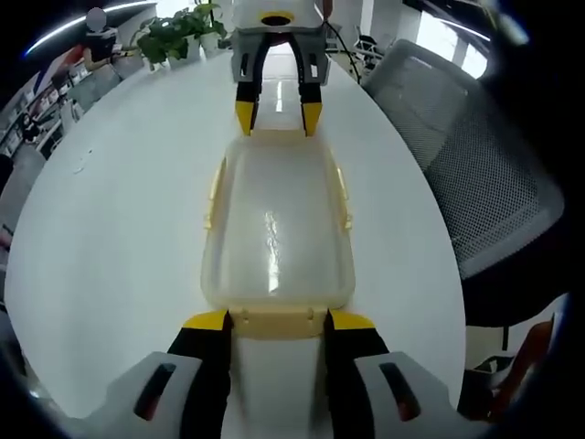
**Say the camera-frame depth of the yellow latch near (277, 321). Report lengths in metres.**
0.108 metres

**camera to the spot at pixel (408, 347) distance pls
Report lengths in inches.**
4.2 inches

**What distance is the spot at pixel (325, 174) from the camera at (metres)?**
0.186 metres

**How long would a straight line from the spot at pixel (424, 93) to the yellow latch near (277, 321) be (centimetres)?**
39.4 centimetres

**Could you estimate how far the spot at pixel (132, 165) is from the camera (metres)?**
0.200 metres

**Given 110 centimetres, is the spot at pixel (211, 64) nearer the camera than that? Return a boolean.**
true

